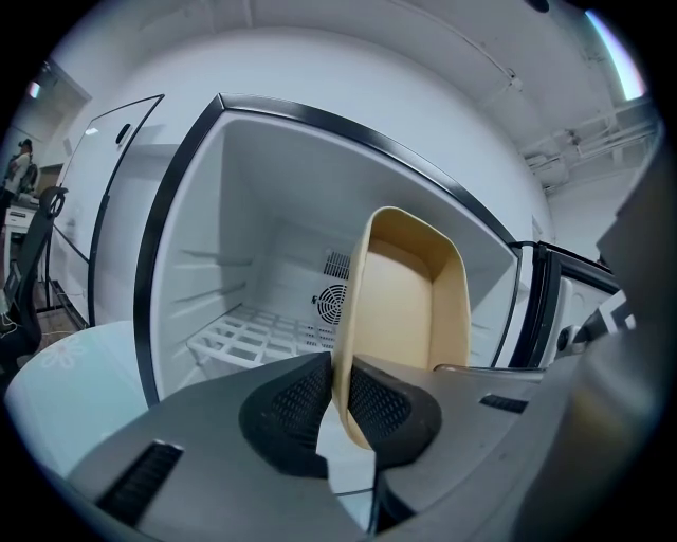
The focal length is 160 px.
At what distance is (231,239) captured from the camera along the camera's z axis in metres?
0.160

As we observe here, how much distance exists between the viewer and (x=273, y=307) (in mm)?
282

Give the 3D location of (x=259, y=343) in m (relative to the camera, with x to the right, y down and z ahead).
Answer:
(-0.092, 0.085, 0.165)

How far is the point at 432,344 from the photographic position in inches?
5.59

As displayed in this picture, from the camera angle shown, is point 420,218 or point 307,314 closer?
point 420,218

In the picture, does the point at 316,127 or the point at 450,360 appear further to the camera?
the point at 450,360

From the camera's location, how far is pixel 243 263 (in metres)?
0.220

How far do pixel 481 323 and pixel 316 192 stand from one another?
289 millimetres

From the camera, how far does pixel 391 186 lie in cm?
12.3

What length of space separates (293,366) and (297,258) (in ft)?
0.768

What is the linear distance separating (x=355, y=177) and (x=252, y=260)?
218 mm

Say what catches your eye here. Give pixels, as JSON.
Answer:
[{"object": "white wire shelf", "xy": [249, 339]}]

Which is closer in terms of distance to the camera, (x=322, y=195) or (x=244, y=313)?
(x=322, y=195)

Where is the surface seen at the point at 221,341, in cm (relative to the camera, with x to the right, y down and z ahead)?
(-12.4, 7.4, 13.8)

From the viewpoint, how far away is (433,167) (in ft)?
0.367

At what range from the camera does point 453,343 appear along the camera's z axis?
0.130m

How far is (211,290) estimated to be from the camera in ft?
0.476

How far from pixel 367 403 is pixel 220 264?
0.605ft
